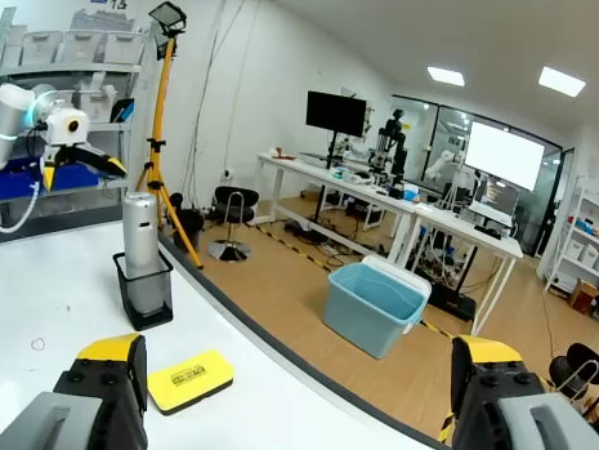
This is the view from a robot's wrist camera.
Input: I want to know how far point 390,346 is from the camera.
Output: approximately 1341 mm
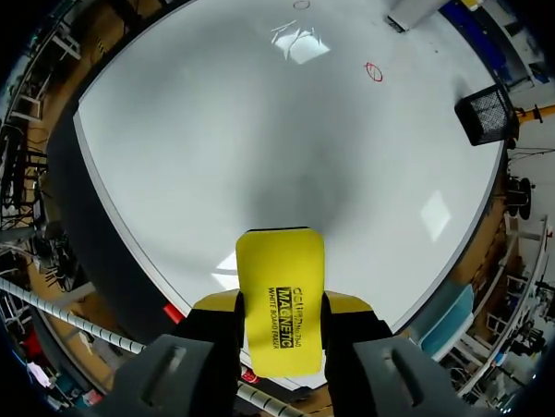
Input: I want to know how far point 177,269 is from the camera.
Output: approximately 173 mm
